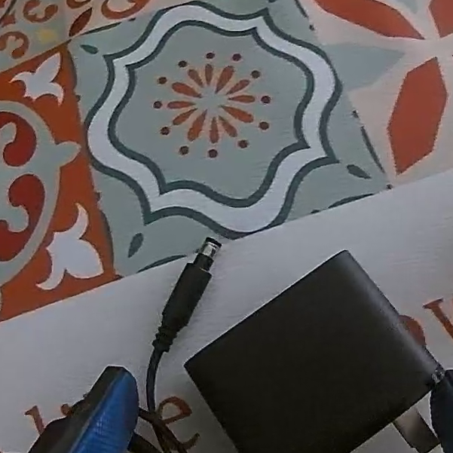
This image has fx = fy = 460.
Prompt: Measured against the patterned tile cloth at <228, 56>, does the black adapter sit left or right in the frame? Format: JSON
Response: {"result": "right"}

Prompt: Compared to the black adapter, which way vertically is the patterned tile cloth at <228, 56> in the image, down or up? Format: JSON
Response: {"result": "up"}

Prompt: Is the width of the black adapter too great for fingers that open to 0.8 inches? Format: JSON
Response: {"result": true}

